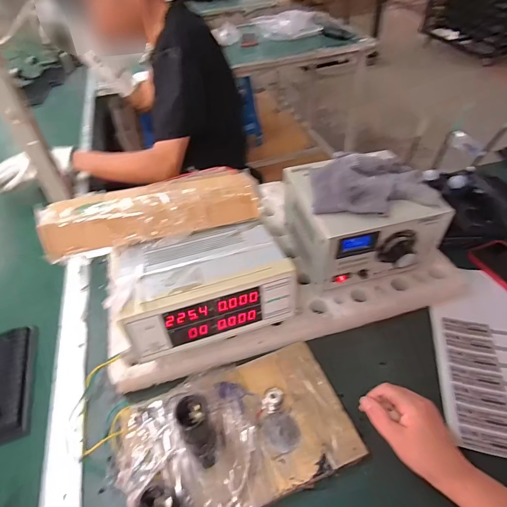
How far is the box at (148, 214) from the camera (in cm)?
51.3
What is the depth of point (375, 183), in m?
0.480
